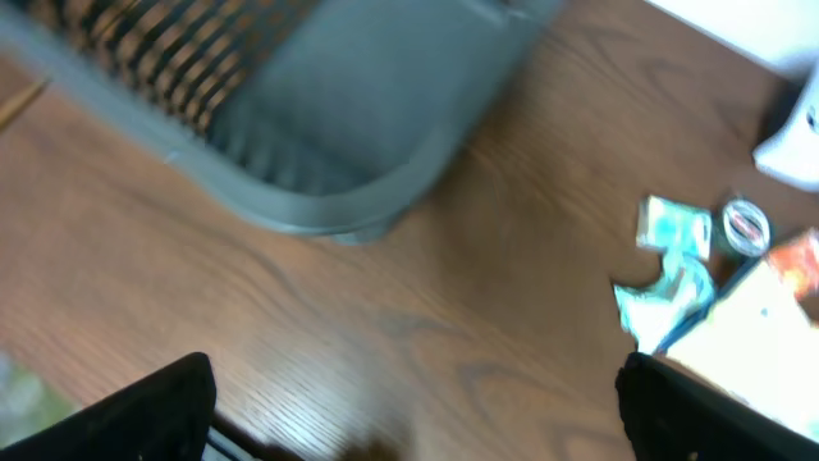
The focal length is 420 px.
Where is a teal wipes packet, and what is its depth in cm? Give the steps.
Pixel: (672, 223)
Edge pixels: (639, 220), (711, 234)
Apparent span = √((711 - 639)² + (234 - 220)²) = 73 px
Real span ≈ 8.0 cm
Depth = focal length · real span / apparent span = 420 · 8.0 / 73 = 46.0 cm
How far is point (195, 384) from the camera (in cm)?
8.9
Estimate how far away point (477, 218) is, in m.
0.486
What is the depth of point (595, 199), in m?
0.501
